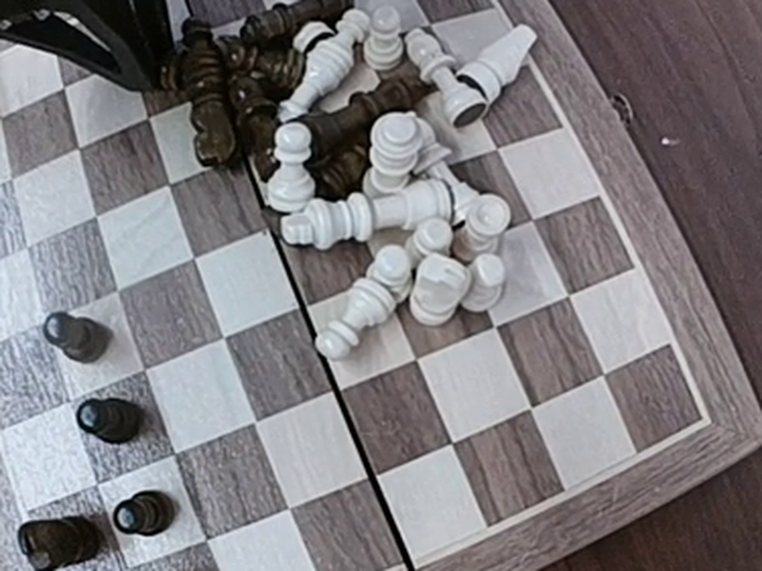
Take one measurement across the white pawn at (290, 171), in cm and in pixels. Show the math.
Physical size ≈ 2.8 cm
Edges: (290, 124), (290, 212)
Size in the image = 212 − 124 = 88 px
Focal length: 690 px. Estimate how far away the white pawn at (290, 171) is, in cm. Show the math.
Distance = focal length × physical size / size in the image = 690 × 2.8 / 88 = 22.0 cm
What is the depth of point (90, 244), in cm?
23.5
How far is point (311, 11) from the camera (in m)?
0.243
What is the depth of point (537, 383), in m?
0.232
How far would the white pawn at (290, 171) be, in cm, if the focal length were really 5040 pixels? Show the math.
Distance = focal length × physical size / size in the image = 5040 × 2.8 / 88 = 160.4 cm
